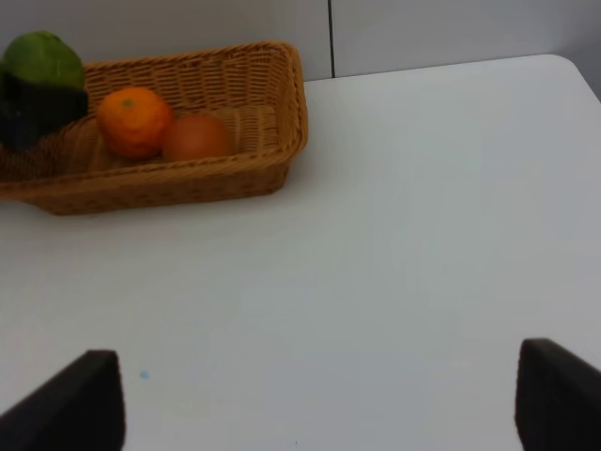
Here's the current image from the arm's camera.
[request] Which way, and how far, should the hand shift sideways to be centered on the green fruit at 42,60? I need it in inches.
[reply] 8.0 inches left
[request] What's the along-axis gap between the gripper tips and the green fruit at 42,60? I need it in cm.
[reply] 36.6 centimeters
